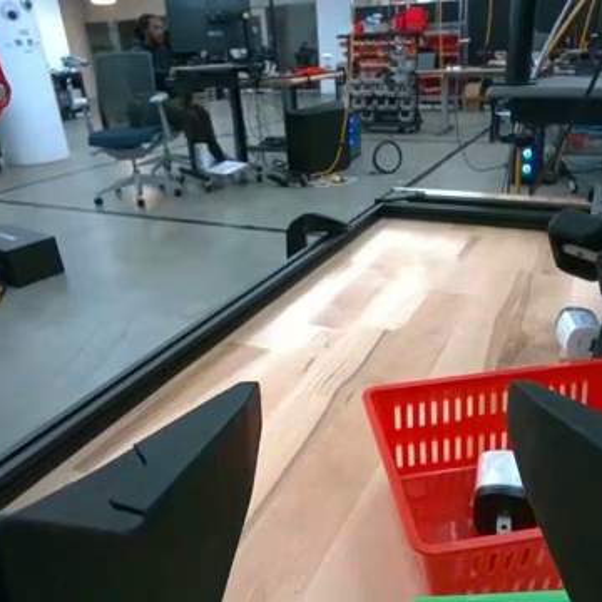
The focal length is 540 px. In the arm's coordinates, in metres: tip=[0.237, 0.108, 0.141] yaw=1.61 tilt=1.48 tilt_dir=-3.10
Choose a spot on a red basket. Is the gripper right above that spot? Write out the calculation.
Red basket: pixel (437, 418)
Going straight down, the gripper lands: below the picture
Error right in the picture ~ 0.037 m
Error up in the picture ~ 0.160 m
Picture right, in the arm's axes = (cos(yaw), sin(yaw)) = (cos(1.61), sin(1.61)) = (-0.039, 0.999)
Picture up, in the arm's axes = (-sin(yaw), cos(yaw)) = (-0.999, -0.039)
Move = error right * picture right + error up * picture up = 0.037 * (-0.039, 0.999) + 0.160 * (-0.999, -0.039) = (-0.161, 0.031) m
Goal = tip + move = (0.237, 0.108) + (-0.161, 0.031) = (0.076, 0.139) m
Distance to move = sqrt((-0.161)**2 + 0.031**2) = 0.164 m
Lined up (within 0.02 m)? 0.164 >= 0.02, so no
